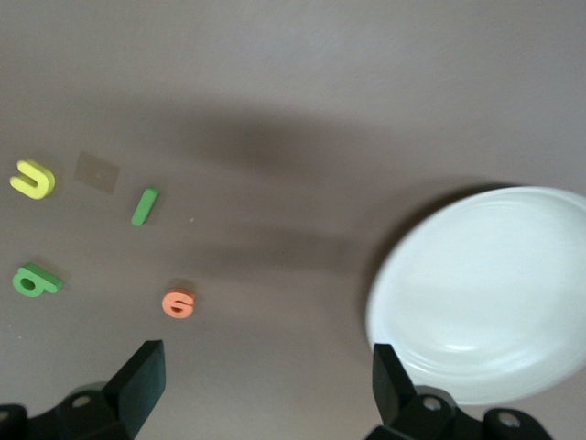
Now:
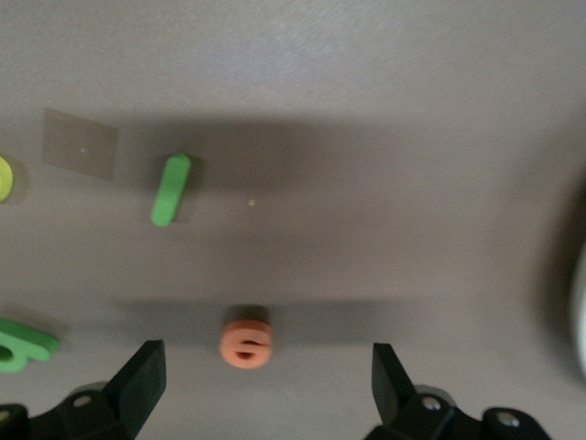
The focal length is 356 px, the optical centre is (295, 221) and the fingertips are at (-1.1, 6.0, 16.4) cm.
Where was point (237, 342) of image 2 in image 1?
[173, 301]
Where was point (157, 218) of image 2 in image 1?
[134, 221]
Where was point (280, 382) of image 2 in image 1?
[198, 330]
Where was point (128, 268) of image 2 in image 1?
[113, 246]
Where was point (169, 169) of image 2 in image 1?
[145, 195]
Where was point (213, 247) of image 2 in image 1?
[166, 242]
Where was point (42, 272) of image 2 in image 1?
[61, 240]
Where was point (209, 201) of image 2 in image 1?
[166, 215]
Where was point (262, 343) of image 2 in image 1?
[188, 304]
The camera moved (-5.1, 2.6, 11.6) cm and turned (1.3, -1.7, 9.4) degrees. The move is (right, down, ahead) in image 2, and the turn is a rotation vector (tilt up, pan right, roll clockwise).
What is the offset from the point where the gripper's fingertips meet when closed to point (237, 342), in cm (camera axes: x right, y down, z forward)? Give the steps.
Match in image 1: (173, 301)
Lens distortion: small
Corrected for the turn = (173, 301) rotated by (-1.3, 1.7, -9.4) degrees = (199, 327)
Shift in x = 199 − 237 = -38 px
Pixels from centre = 199 − 295 = -96 px
Depth = (focal length × move right − pixels from centre × move ahead) ÷ shift = (356 × (-5.1) − (-96) × 11.6) ÷ (-38) = (-1815.6 − (-1113.6)) ÷ (-38) = -702 ÷ (-38) = 18.5 cm
Right of the camera = (x − centre x) × depth ÷ focal length = (237 − 295) × 18.5 ÷ 356 = -3.0 cm
Down from the camera = (y − centre y) × depth ÷ focal length = (342 − 221) × 18.5 ÷ 356 = 6.3 cm
Offset = (right, down, depth) − fingertips = (-3.0, 6.3, 18.5) − (-1.1, 6.0, 16.4) = (-1.9, 0.3, 2.1) cm
Between the fingers? no
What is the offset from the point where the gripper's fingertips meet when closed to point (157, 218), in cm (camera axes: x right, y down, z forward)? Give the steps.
Match in image 1: (134, 221)
Lens distortion: small
Corrected for the turn = (134, 221) rotated by (-1.3, 1.7, -9.4) degrees = (149, 254)
Shift in y = 254 − 218 = 36 px
Pixels from centre = 254 − 221 = 33 px
Depth = (focal length × move down − pixels from centre × move ahead) ÷ shift = (356 × 2.6 − 33 × 11.6) ÷ 36 = (925.6 − 382.8) ÷ 36 = 542.8 ÷ 36 = 15.1 cm
Right of the camera = (x − centre x) × depth ÷ focal length = (157 − 295) × 15.1 ÷ 356 = -5.9 cm
Down from the camera = (y − centre y) × depth ÷ focal length = (218 − 221) × 15.1 ÷ 356 = -0.1 cm
Offset = (right, down, depth) − fingertips = (-5.9, -0.1, 15.1) − (-1.1, 6.0, 16.4) = (-4.8, -6.1, -1.3) cm
Between the fingers? no
